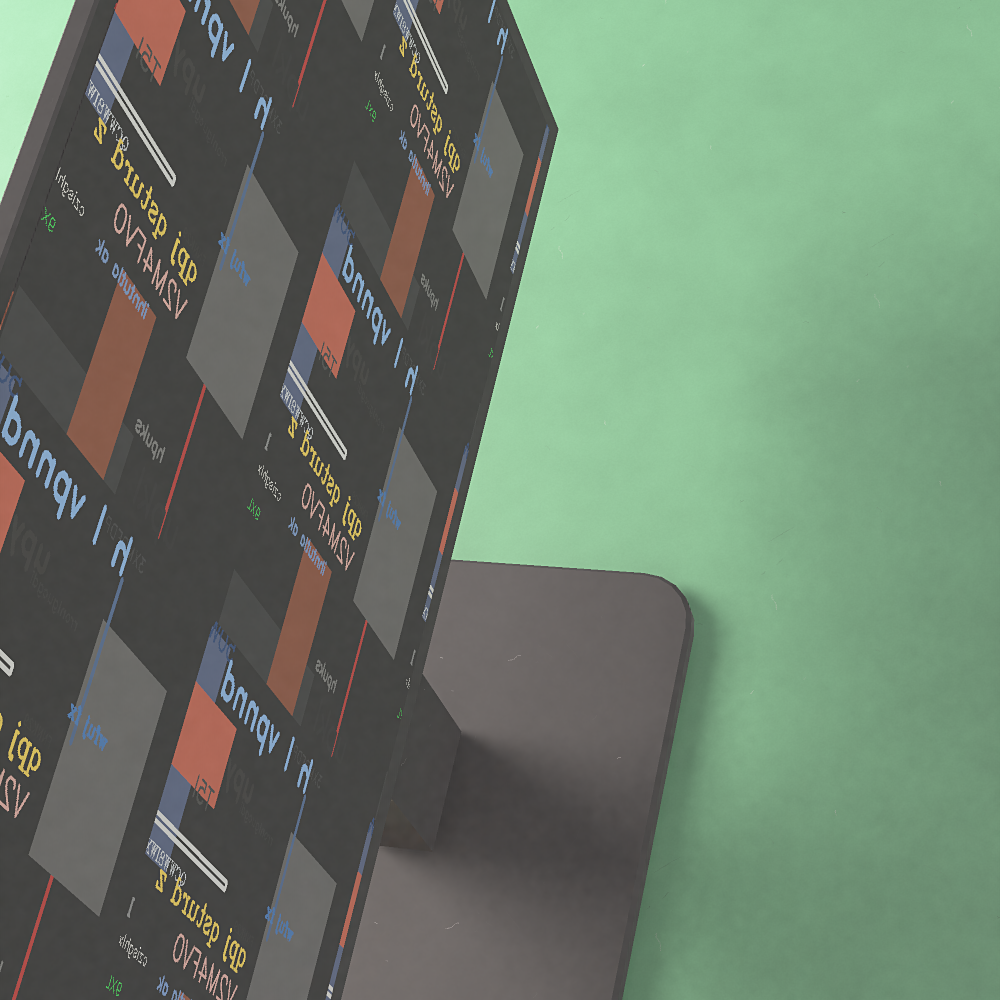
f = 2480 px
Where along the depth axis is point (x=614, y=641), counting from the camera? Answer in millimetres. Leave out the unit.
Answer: 1058
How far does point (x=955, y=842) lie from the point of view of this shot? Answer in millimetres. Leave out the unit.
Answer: 984
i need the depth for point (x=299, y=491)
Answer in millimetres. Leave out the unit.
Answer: 859
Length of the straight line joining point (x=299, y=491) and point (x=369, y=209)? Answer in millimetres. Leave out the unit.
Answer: 114
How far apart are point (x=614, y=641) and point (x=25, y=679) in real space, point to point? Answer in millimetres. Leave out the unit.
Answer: 410
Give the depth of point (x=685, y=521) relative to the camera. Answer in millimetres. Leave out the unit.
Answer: 1090
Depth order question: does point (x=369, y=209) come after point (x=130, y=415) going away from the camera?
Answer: yes
